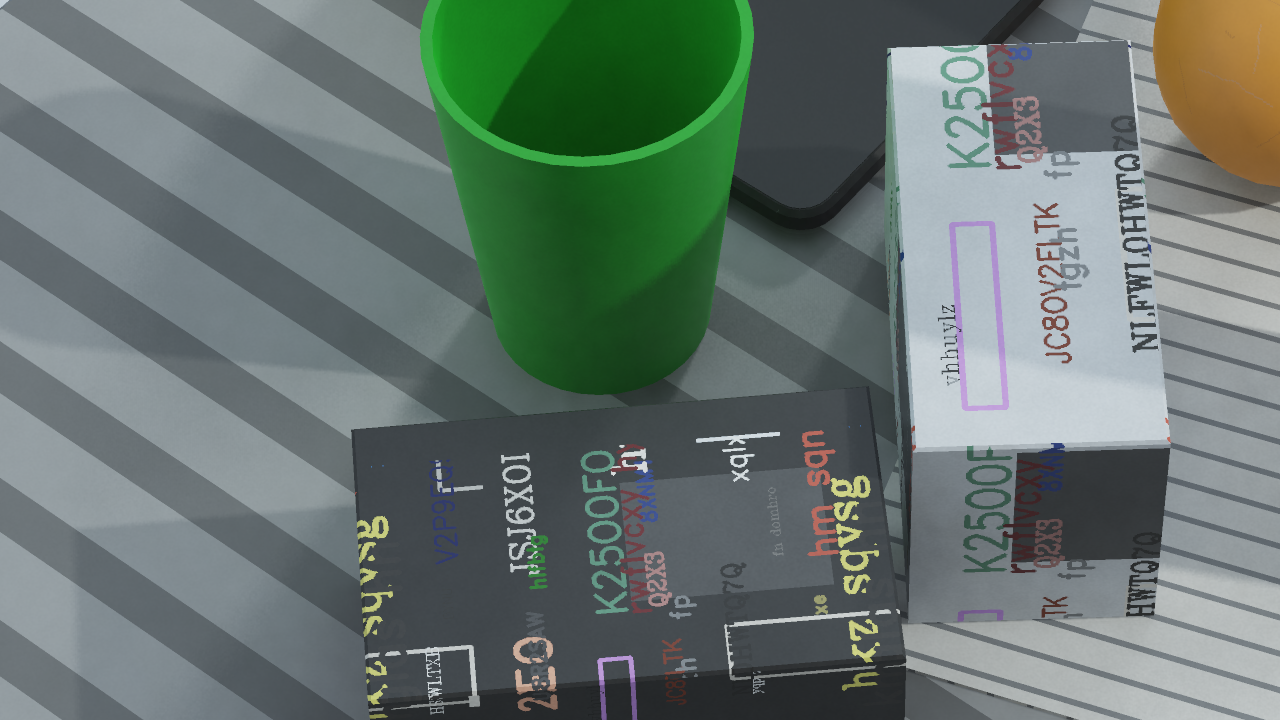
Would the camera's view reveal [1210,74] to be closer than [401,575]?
No

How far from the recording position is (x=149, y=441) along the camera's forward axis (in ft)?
4.276

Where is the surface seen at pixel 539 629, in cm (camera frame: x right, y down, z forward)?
(-2.3, 6.3, 119.2)

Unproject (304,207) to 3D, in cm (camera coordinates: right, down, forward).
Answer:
(-8.8, -4.0, 134.7)

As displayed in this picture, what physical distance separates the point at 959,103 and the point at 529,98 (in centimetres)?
11.2

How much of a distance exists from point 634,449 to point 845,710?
0.266 ft

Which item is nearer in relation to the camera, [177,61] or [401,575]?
[401,575]

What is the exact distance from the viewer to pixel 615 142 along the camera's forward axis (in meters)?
1.315

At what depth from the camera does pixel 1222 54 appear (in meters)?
1.296

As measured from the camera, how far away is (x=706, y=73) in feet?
4.185

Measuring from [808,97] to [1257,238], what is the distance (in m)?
0.124

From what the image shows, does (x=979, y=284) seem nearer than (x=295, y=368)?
Yes

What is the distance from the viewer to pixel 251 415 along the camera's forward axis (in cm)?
130.7

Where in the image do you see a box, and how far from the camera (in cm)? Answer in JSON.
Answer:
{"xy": [1023, 333], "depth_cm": 122.2}

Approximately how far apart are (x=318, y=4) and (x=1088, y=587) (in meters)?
0.284

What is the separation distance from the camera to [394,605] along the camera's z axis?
119.7 centimetres

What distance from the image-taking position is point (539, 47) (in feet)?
4.223

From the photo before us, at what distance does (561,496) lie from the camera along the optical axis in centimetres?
121.4
